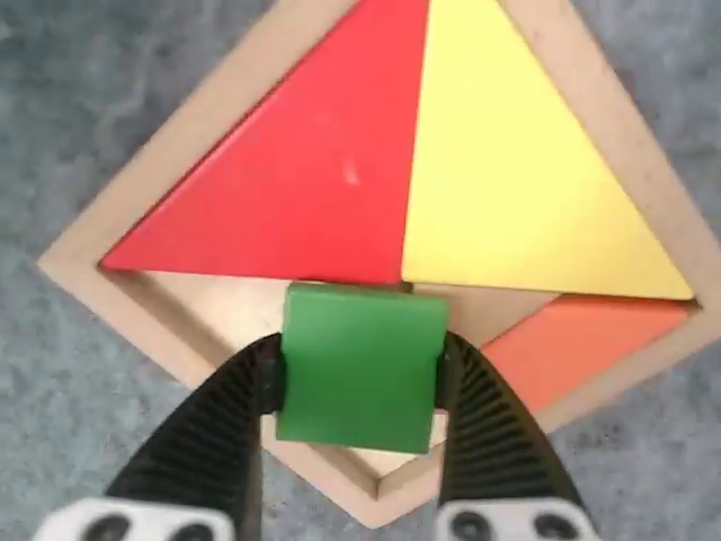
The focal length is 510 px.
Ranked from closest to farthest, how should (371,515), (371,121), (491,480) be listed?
1. (491,480)
2. (371,121)
3. (371,515)

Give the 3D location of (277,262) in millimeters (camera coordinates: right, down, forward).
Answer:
(-22, -2, 117)

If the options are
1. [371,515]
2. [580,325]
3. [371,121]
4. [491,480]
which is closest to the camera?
[491,480]

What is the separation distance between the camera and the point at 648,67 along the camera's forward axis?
10.8 centimetres

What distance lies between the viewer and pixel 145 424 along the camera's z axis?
0.151 meters

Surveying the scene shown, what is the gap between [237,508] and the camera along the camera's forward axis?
0.077 metres

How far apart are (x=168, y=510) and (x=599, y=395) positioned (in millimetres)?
107

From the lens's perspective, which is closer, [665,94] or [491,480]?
[491,480]

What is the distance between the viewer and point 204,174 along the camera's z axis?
108mm

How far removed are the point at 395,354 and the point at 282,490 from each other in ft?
0.266

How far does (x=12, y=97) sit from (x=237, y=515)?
0.330 ft

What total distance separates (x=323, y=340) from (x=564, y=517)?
5.7 centimetres

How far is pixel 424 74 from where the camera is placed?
100mm

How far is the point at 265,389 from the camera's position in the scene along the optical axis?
4.18 inches

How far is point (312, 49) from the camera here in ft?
0.323

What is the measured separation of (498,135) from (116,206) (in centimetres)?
8.3

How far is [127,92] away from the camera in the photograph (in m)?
0.110

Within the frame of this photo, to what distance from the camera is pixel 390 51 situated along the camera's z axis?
0.097 meters

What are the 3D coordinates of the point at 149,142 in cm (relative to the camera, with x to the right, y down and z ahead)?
(-4.6, -2.7, 10.6)

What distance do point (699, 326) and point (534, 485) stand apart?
73 mm

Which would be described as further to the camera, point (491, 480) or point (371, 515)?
point (371, 515)

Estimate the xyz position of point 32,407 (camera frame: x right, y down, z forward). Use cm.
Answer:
(-9.9, 4.0, 14.8)

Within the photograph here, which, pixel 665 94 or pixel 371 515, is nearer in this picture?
pixel 665 94
